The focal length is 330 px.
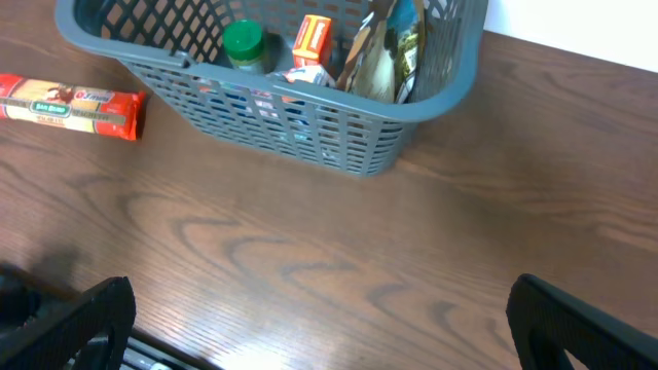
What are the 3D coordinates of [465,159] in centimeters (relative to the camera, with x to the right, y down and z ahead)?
(23.8, -4.1, 56.9)

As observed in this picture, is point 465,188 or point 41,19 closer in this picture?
point 465,188

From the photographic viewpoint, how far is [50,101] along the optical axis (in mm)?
603

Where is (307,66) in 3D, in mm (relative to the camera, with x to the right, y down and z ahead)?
(-23, -147, 419)

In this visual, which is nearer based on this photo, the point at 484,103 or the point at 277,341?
the point at 277,341

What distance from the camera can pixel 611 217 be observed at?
52.6 centimetres

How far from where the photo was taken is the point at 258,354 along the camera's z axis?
1.563ft

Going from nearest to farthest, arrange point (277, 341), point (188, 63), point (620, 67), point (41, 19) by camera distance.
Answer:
1. point (188, 63)
2. point (277, 341)
3. point (620, 67)
4. point (41, 19)

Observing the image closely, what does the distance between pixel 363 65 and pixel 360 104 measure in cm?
15.3

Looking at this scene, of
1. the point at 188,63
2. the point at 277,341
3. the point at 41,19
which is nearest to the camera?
the point at 188,63

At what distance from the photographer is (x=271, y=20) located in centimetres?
60.1

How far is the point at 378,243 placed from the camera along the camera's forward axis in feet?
1.72

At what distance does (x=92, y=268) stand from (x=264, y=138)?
0.35 m

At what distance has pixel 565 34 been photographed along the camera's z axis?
61.6 cm

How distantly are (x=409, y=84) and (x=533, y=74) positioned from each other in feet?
0.98

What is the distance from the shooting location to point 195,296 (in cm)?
50.6

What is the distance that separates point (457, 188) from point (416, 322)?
0.22 m

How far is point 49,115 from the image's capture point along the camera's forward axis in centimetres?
59.7

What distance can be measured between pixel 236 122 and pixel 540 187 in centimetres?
49.4

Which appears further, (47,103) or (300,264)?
(47,103)

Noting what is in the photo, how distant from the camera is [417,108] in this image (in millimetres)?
289

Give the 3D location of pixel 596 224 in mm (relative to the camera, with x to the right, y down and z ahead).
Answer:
(429, 65, 523)

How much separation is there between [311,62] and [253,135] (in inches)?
5.43
